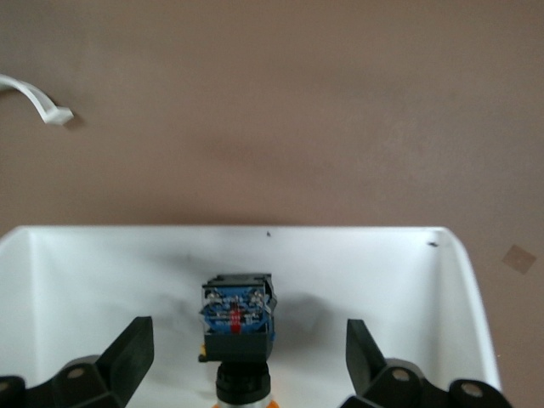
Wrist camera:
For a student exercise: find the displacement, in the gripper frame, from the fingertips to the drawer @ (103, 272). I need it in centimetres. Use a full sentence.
I can touch the drawer @ (103, 272) with my fingertips by moving 10.9 cm to the left, 0.5 cm up and 6.9 cm forward.

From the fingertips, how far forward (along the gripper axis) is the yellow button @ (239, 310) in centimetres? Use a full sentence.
Looking down the gripper's axis, the fingertips are behind the yellow button @ (239, 310) by 2.0 cm.

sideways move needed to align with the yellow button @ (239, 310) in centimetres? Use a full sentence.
With respect to the gripper tips, the lateral displacement of the yellow button @ (239, 310) is 0.8 cm to the left.

